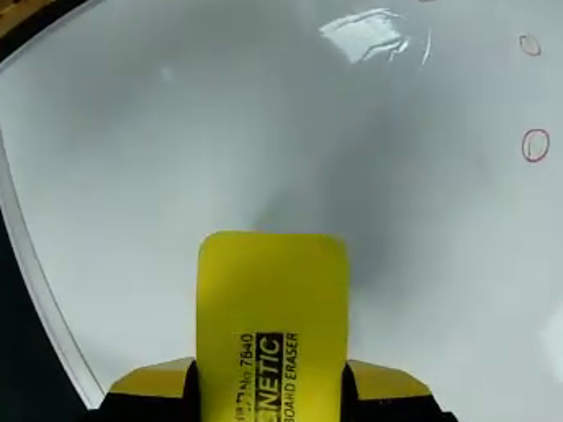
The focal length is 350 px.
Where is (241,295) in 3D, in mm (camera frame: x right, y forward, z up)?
(-12, 99, -25)

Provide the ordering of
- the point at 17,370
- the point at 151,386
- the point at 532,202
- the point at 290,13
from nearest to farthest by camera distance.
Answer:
the point at 151,386 → the point at 17,370 → the point at 532,202 → the point at 290,13

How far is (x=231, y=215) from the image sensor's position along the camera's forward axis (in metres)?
0.191

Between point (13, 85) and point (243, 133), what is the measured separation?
0.686 ft

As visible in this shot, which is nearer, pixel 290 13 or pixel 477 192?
pixel 477 192

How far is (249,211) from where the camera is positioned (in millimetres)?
192

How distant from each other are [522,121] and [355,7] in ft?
0.517

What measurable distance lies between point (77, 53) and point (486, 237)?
0.325 metres

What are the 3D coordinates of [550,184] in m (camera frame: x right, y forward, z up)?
(0.205, 0.203, 0.021)

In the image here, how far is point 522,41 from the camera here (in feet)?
0.772

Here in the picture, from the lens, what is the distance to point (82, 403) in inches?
6.39

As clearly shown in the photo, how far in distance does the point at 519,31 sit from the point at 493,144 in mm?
150

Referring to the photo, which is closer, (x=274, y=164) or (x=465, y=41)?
(x=274, y=164)

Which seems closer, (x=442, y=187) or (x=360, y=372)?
(x=360, y=372)

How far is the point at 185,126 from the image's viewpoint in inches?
8.00

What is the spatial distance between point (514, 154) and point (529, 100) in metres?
0.062

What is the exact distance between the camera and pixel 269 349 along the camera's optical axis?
0.094m

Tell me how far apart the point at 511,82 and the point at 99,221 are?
1.050ft

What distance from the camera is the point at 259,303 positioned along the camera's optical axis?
9.8 cm

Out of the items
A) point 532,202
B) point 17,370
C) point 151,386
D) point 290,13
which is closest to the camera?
point 151,386

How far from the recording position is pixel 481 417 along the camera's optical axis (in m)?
0.166

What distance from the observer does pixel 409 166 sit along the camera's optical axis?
7.93 inches

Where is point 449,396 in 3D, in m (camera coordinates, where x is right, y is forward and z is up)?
(0.103, 0.170, -0.112)
